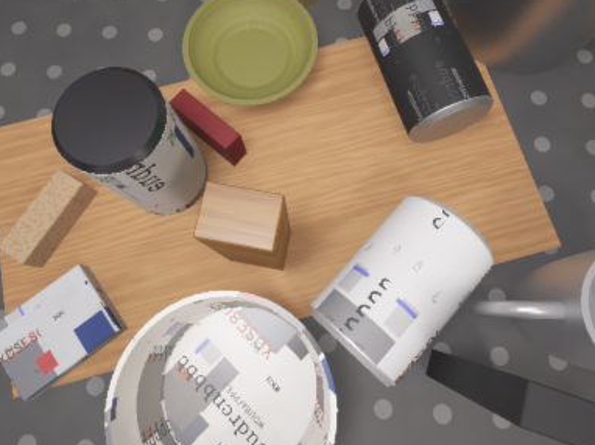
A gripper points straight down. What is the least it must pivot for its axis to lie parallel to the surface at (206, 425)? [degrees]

90°

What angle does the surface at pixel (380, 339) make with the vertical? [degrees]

79°

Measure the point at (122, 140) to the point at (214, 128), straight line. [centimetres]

10 cm

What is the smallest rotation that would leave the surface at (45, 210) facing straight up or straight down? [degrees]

0°

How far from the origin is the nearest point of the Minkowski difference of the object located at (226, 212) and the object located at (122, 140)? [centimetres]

4 cm

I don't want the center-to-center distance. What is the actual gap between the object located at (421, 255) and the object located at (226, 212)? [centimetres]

3 cm

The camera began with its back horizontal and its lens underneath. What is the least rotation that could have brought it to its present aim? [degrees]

11°

